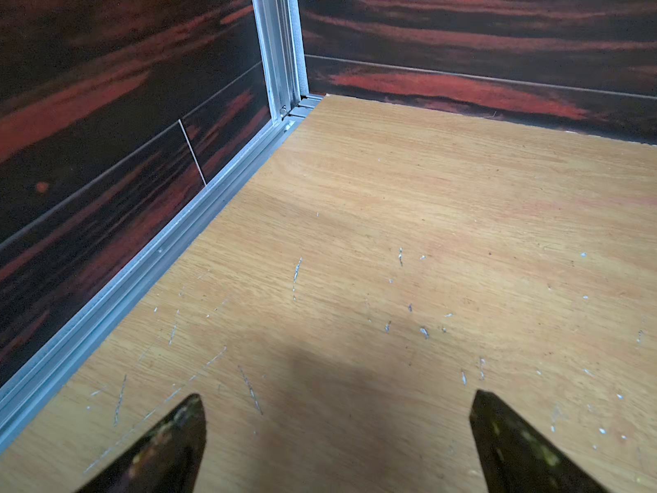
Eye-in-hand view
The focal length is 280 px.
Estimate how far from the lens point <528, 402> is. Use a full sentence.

In this image, the depth of point <528, 402> is roughly 15.6 cm.

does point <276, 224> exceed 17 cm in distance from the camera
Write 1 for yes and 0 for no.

1

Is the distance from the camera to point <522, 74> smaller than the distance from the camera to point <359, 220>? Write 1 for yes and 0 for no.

0

